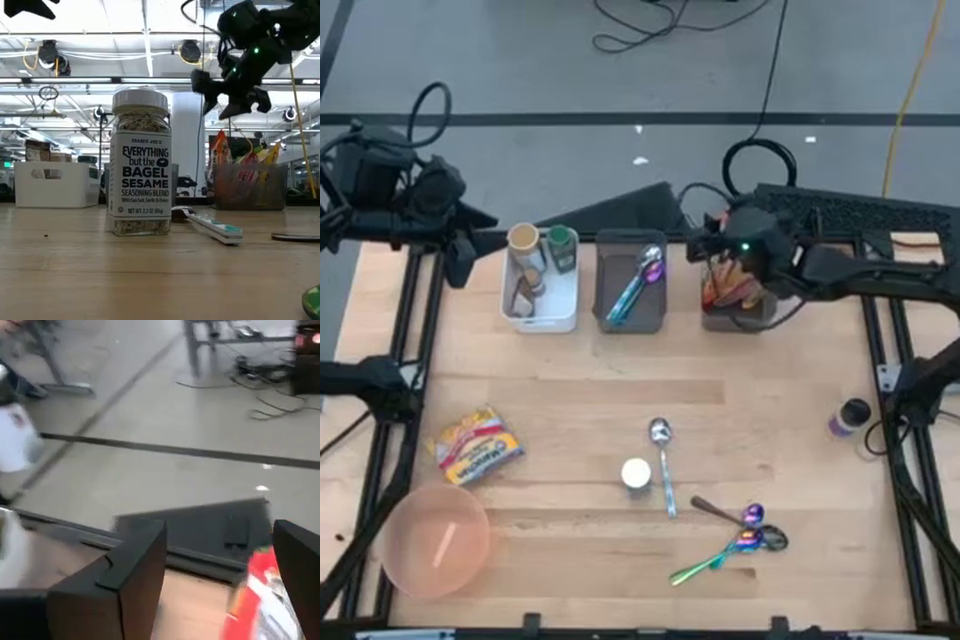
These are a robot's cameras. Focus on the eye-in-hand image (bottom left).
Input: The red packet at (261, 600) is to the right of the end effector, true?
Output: yes
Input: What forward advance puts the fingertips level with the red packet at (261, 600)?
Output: 26 millimeters
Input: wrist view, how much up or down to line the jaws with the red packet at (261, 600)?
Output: down 58 millimeters
